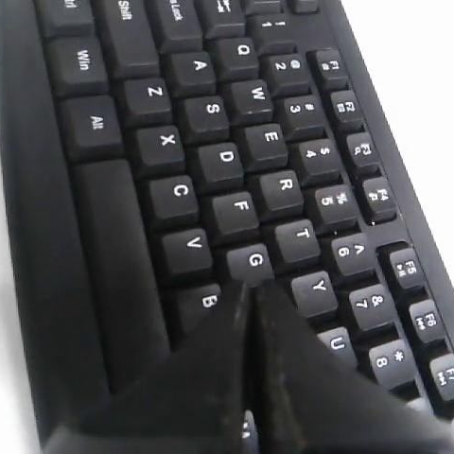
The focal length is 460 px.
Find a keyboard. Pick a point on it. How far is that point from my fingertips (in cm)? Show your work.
Where the fingertips would meet: pixel (252, 338), depth ≈ 12.0 cm
Keyboard: pixel (195, 146), depth ≈ 16.6 cm
Ahead = object depth - fingertip depth = 16.6 - 12.0 = 4.6 cm
Right of the fingertips ≈ -2.0 cm
Down from the fingertips ≈ -5.6 cm
Total distance = √(ahead² + right² + down²) = √(4.6² + (-2.0)² + (-5.6)²) = 7.5 cm
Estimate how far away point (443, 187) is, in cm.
22.0
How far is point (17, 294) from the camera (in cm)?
14.7
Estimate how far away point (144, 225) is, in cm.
15.3
